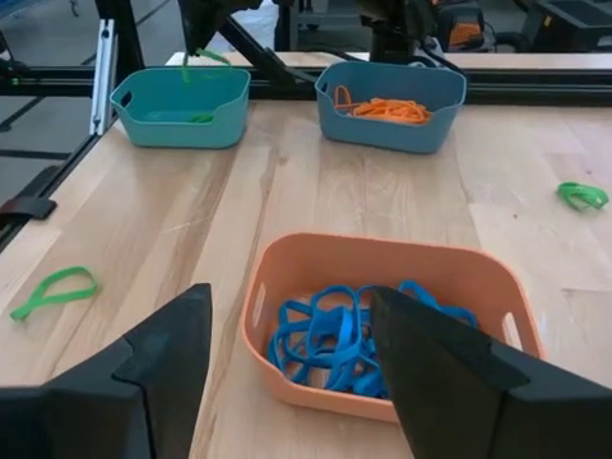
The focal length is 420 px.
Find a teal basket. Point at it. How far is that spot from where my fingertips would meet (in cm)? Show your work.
Where the fingertips would meet: at (294, 301), depth ≈ 10.9 cm
Teal basket: at (160, 102), depth ≈ 53.8 cm
Forward = object depth - fingertip depth = 53.8 - 10.9 = 42.9 cm
Right of the fingertips ≈ -13.3 cm
Down from the fingertips ≈ -18.6 cm
Total distance = √(forward² + right² + down²) = √(42.9² + (-13.3)² + (-18.6)²) = 48.6 cm
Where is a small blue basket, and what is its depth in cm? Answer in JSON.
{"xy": [432, 87], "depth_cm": 48.9}
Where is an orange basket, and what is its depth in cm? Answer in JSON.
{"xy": [310, 262], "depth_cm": 28.3}
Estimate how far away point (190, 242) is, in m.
0.367
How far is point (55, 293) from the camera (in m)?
0.332
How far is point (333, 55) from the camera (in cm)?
66.6
